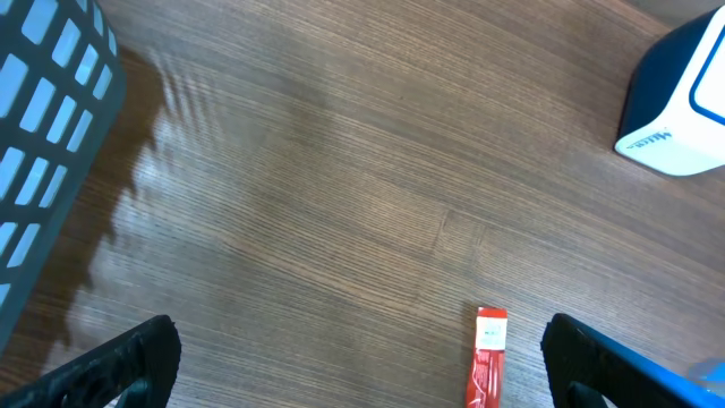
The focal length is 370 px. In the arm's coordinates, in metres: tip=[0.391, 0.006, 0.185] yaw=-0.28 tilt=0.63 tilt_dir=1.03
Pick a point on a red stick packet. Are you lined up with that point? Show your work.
Red stick packet: at (492, 319)
Where the gripper would land if lowered vertically: (314, 284)
Offset right in the picture ~ 0.150 m
Offset up in the picture ~ -0.029 m
Picture right, in the arm's axes = (cos(yaw), sin(yaw)) = (cos(-0.28), sin(-0.28)) = (0.961, -0.276)
Picture up, in the arm's axes = (-sin(yaw), cos(yaw)) = (0.276, 0.961)
Move = offset right * picture right + offset up * picture up = 0.150 * (0.961, -0.276) + (-0.029) * (0.276, 0.961) = (0.136, -0.069) m
New position = tip + move = (0.391, 0.006) + (0.136, -0.069) = (0.527, -0.063) m
Distance to move = sqrt(0.136**2 + (-0.069)**2) = 0.153 m
Lined up (within 0.02 m)? 0.153 >= 0.02, so no
